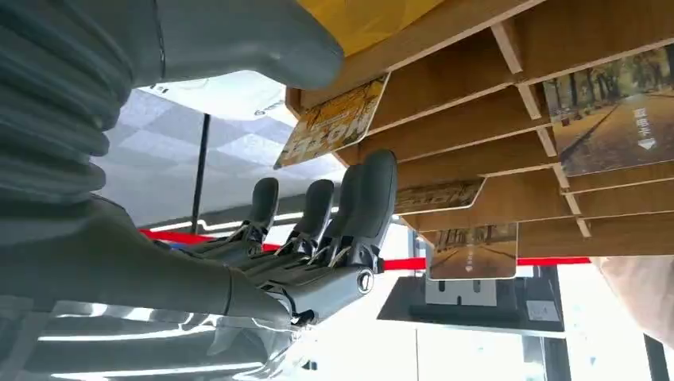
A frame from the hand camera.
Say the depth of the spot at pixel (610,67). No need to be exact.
around 12 cm
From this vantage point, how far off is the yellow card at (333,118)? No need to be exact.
around 15 cm
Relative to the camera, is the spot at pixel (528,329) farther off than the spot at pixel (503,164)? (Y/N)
Y
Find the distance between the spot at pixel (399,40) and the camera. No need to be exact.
around 14 cm
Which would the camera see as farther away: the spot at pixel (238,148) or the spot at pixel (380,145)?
the spot at pixel (238,148)
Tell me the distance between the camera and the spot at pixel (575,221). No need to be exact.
around 21 cm
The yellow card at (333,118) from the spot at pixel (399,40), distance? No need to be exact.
around 4 cm
